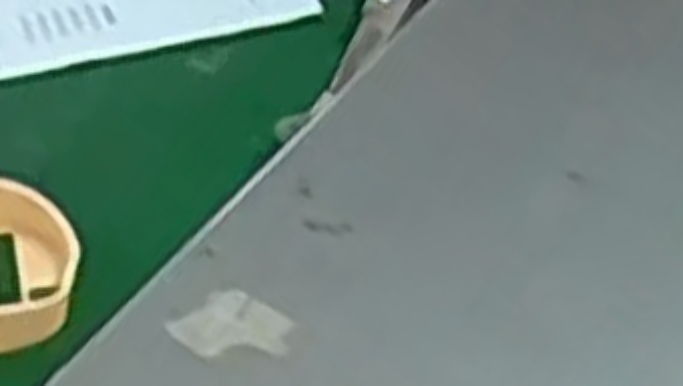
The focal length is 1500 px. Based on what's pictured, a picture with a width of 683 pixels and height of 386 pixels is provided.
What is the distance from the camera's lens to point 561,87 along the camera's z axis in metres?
0.504

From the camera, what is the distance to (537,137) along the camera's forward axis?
0.483 meters

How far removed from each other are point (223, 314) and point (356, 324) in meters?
0.037

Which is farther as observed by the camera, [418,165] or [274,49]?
[274,49]

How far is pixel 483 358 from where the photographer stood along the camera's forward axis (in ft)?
1.373

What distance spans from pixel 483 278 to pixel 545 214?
34mm

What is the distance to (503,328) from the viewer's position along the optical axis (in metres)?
0.426

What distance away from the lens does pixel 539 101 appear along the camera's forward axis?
49.7cm

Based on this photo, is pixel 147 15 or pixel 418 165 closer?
pixel 418 165

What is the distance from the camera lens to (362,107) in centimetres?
48.6

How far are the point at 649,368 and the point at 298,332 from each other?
9.9 cm

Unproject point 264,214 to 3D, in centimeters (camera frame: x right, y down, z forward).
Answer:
(-2.3, 0.6, 45.0)

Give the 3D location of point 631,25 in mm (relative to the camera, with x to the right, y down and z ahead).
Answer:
(101, -58, 519)

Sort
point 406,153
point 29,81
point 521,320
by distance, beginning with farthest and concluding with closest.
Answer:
point 29,81
point 406,153
point 521,320

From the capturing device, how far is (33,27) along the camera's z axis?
0.546 meters

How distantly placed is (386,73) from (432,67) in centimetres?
1.8

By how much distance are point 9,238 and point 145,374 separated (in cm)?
8.7

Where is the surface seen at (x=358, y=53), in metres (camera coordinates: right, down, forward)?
(0.006, -0.049, 0.529)

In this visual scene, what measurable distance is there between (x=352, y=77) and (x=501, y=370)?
0.135 meters

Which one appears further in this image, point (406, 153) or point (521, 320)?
point (406, 153)

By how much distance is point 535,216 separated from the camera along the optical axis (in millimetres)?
458

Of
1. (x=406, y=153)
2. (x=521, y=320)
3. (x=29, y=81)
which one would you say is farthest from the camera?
(x=29, y=81)

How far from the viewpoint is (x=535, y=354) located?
42.0 centimetres
